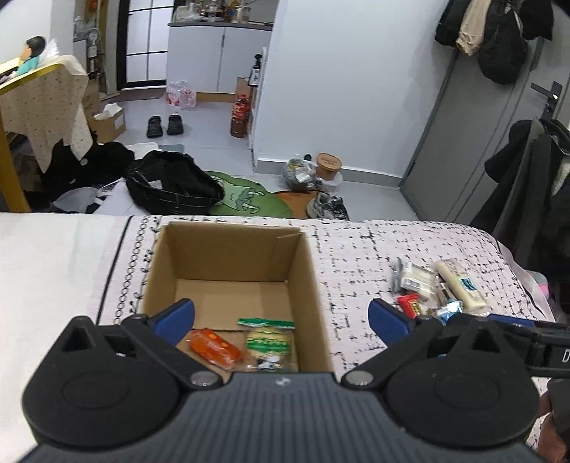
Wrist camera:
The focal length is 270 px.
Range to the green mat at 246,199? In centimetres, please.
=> 120.6 centimetres
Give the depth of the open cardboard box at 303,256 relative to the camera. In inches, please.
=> 11.2 inches
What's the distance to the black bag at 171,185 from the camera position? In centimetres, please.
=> 89.5 centimetres
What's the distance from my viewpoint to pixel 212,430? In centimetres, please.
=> 4.2 centimetres
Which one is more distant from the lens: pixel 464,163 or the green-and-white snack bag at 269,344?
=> Pixel 464,163
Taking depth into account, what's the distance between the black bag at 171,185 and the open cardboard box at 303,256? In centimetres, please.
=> 77.4 centimetres
